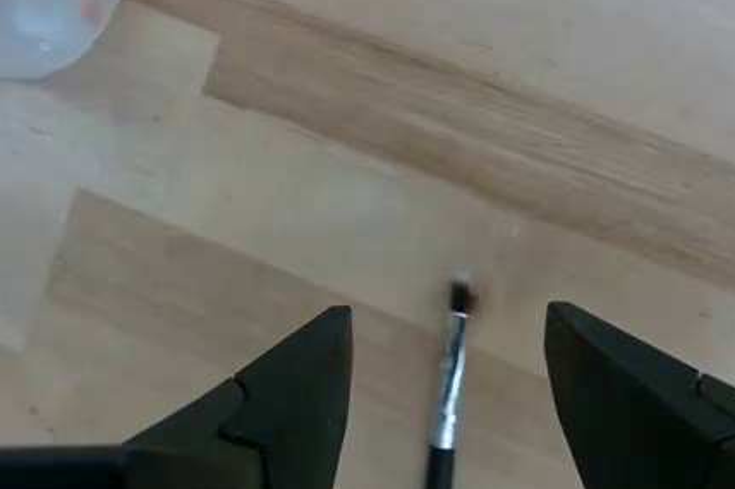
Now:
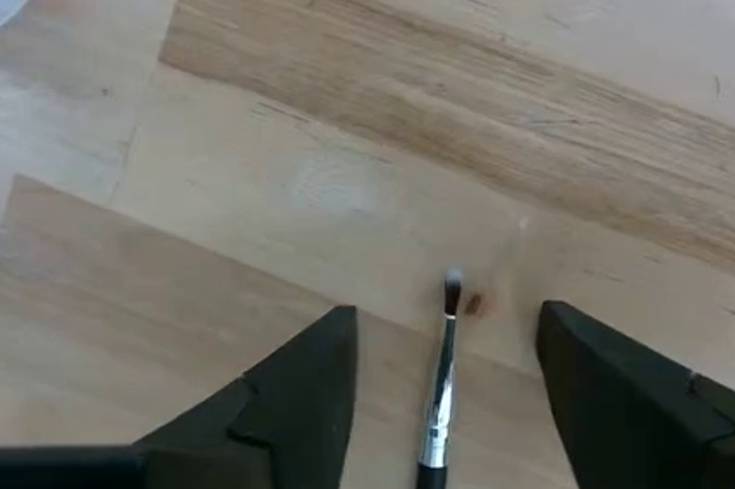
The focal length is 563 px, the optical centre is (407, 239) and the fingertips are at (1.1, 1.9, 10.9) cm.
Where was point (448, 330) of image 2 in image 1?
[459, 326]
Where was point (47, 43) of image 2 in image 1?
[109, 77]
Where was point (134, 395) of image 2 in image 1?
[172, 380]
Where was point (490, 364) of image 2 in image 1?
[492, 358]
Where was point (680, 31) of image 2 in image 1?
[651, 70]
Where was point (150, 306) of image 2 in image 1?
[189, 302]
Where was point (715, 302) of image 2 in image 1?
[687, 304]
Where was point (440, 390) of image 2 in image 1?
[448, 379]
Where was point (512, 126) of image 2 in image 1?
[506, 148]
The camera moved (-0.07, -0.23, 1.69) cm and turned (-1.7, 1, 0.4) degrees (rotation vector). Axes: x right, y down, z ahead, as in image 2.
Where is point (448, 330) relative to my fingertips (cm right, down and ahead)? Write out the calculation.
In image 1: (459, 326)
Lens distortion: small
Corrected for the turn = (459, 326) rotated by (1.7, -1, -0.4) degrees = (449, 309)
Shift in y = 309 - 330 = -21 px
Pixels from centre = 309 - 239 = 70 px
Depth = (focal length * move down - pixels from centre * move ahead) / shift = (563 * (-0.23) - 70 * 1.69) / (-21) = (-129.49 - 118.3) / (-21) = -247.79 / (-21) = 11.8 cm
Right of the camera = (x - centre x) * depth / focal length = (448 - 407) * 11.8 / 563 = 0.9 cm
Down from the camera = (y - centre y) * depth / focal length = (330 - 239) * 11.8 / 563 = 1.9 cm
From the fingertips = (right, down, depth) - fingertips = (0.9, 1.9, 11.8) - (1.1, 1.9, 10.9) = (-0.2, 0.0, 0.9) cm
Between the fingers? maybe
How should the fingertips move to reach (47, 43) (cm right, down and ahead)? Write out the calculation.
In image 1: (109, 77)
Lens distortion: small
Corrected for the turn = (109, 77) rotated by (1.7, -1, -0.4) degrees = (92, 59)
Shift in x = 92 - 47 = 45 px
Pixels from centre = 92 - 407 = -315 px
Depth = (focal length * move right - pixels from centre * move ahead) / shift = (563 * (-0.07) - (-315) * 1.69) / 45 = (-39.41 - (-532.35)) / 45 = 492.94 / 45 = 11.0 cm
Right of the camera = (x - centre x) * depth / focal length = (47 - 407) * 11.0 / 563 = -7.0 cm
Down from the camera = (y - centre y) * depth / focal length = (43 - 239) * 11.0 / 563 = -3.8 cm
From the fingertips = (right, down, depth) - fingertips = (-7.0, -3.8, 11.0) - (1.1, 1.9, 10.9) = (-8.1, -5.7, 0.1) cm
Between the fingers? no
